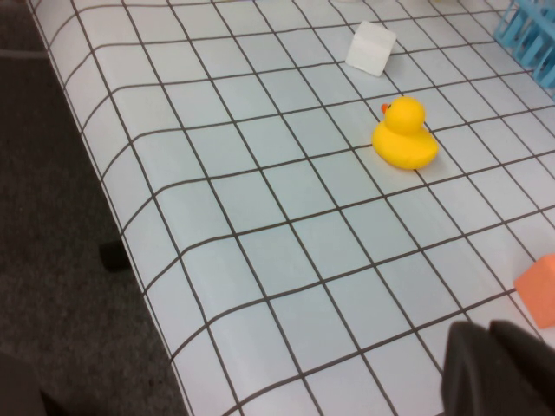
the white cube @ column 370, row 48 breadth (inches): 1.4
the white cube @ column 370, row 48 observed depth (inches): 17.8
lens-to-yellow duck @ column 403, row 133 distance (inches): 15.4
